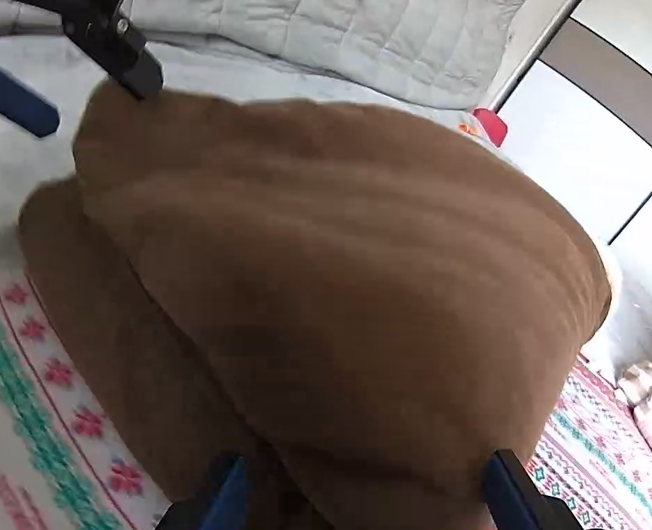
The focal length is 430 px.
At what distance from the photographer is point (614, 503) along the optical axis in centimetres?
26.2

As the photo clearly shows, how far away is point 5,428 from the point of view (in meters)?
0.13

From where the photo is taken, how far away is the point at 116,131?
0.625ft

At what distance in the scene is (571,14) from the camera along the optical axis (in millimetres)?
1497

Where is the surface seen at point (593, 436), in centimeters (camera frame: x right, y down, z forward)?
(25.1, 15.3, 32.5)

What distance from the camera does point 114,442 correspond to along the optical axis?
0.15 meters

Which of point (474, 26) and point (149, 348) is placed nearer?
point (149, 348)

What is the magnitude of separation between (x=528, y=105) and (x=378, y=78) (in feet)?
3.97

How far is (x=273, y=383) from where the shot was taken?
127 mm

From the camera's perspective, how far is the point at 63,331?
0.585 feet

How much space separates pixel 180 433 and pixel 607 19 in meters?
2.17

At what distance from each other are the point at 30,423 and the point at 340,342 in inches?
5.40

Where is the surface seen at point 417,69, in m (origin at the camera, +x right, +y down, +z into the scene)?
(0.202, -0.471, 0.933)

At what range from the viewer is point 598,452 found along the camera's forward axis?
30.9 cm

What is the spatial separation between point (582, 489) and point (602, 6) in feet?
6.77

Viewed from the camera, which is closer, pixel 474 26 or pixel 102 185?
pixel 102 185

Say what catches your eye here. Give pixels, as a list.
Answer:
- folded brown garment [339,290]

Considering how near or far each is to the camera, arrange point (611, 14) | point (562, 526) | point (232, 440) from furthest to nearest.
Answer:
point (611, 14), point (232, 440), point (562, 526)
